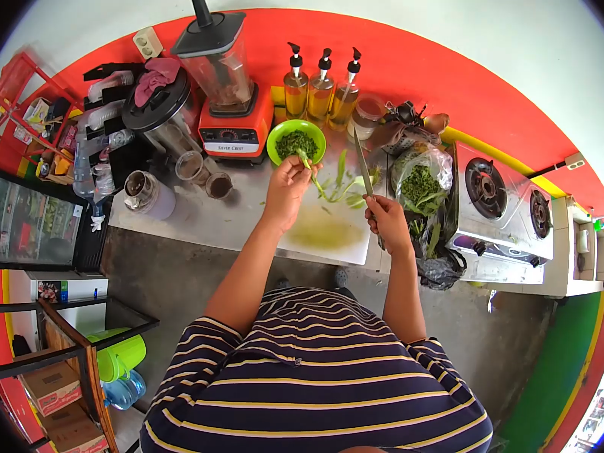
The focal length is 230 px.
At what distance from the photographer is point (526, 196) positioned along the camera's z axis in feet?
1.954

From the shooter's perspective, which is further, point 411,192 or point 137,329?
point 137,329

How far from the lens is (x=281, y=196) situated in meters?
0.404

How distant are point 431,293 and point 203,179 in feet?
5.256

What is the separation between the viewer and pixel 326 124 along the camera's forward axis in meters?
0.713

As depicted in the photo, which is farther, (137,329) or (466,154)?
(137,329)

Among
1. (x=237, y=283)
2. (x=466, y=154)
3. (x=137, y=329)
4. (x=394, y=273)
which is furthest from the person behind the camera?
(x=137, y=329)

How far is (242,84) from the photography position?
15.67 inches

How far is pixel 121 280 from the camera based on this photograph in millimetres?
1326

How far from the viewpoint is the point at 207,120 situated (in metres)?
0.550

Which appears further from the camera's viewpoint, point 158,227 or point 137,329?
point 137,329

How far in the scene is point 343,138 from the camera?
783 millimetres

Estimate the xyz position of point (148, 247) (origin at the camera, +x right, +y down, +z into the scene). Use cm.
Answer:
(-110.7, 14.6, 140.3)

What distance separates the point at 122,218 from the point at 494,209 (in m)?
1.310

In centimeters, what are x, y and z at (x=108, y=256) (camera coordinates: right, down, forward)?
(-152.6, 23.1, 133.3)

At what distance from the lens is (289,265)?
1.379m

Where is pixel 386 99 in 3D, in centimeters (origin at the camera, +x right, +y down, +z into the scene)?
(24.9, -37.7, 58.0)

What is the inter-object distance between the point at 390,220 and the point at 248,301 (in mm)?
318

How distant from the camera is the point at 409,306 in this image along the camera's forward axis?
1.328ft

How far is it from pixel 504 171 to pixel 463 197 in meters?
0.310

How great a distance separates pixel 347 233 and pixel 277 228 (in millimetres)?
320

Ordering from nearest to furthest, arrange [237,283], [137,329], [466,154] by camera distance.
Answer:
1. [237,283]
2. [466,154]
3. [137,329]

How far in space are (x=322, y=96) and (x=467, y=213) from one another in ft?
1.832
